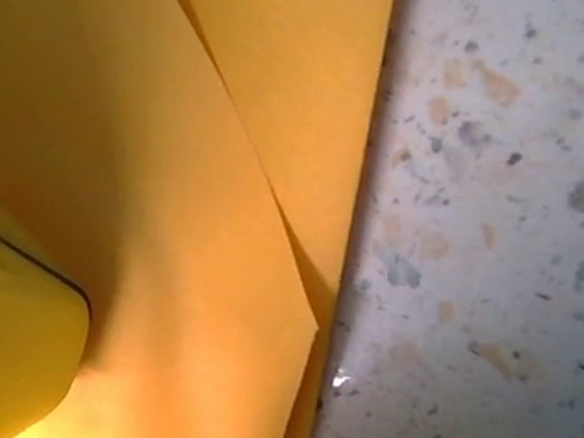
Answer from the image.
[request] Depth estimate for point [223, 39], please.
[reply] Around 8 cm
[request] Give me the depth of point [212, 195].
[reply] Around 8 cm
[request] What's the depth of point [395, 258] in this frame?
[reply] Around 7 cm
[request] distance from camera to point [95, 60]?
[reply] Around 9 cm
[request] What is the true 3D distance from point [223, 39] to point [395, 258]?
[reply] Around 3 cm
